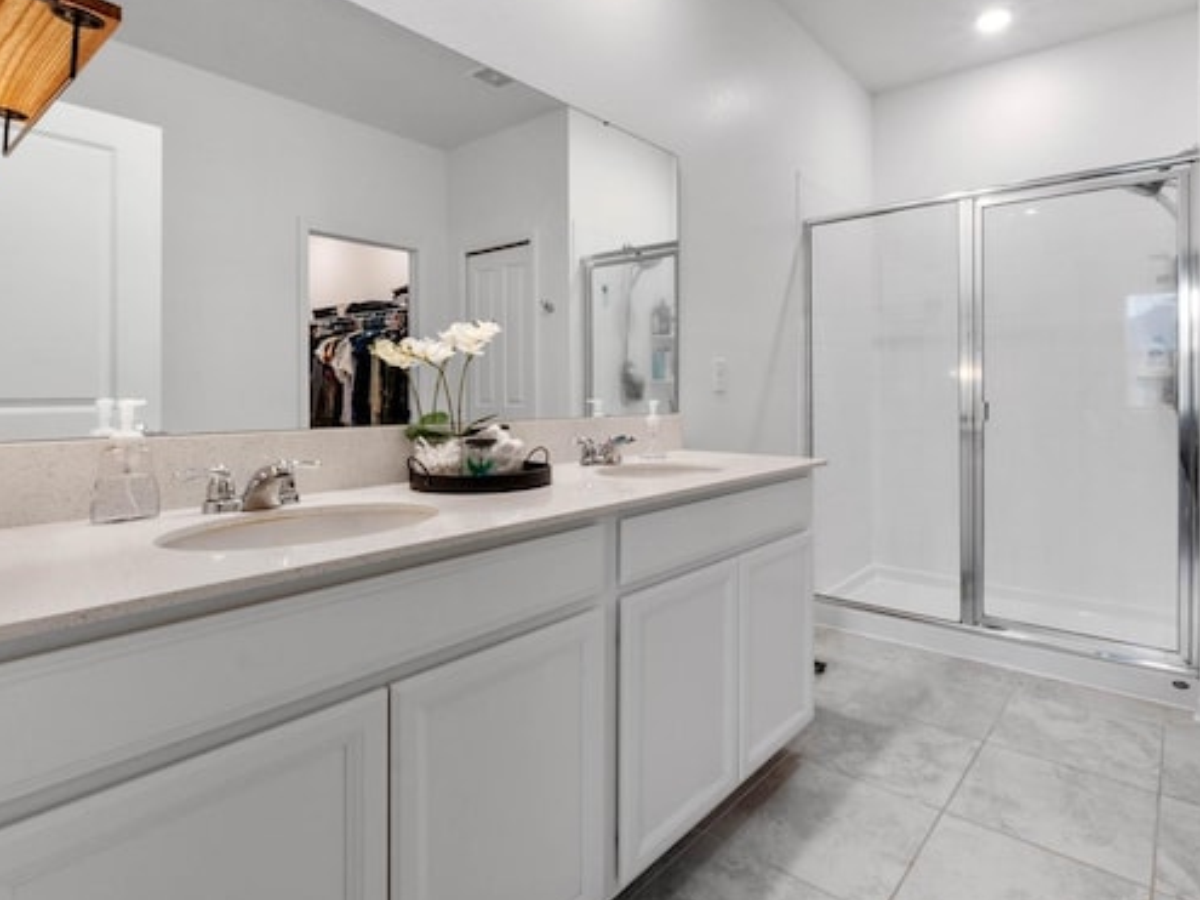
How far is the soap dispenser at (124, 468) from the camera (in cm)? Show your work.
Endpoints: (125, 398), (124, 522)
Real span ≈ 19.1 cm
Span in pixels = sqrt((125 - 124)^2 + (522 - 398)^2) = 124 px
Focal length ≈ 680 px
Depth = focal length * real span / span in pixels = 680 * 19.1 / 124 = 104.7 cm
